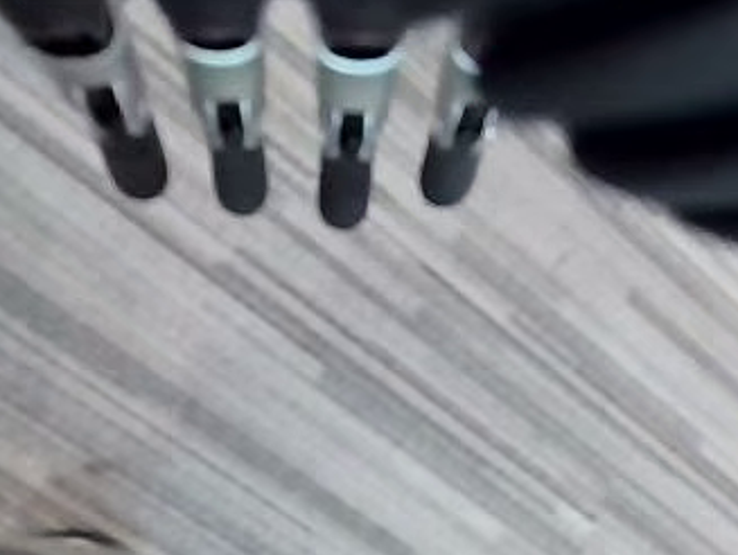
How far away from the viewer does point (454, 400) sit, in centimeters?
74.7 centimeters.
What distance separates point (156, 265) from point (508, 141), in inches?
18.3 inches.
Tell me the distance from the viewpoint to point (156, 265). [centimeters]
65.4 centimeters.
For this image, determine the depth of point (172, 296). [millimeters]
652 millimeters.
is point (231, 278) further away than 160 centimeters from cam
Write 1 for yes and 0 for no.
0
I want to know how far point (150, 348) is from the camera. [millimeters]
630 millimeters.
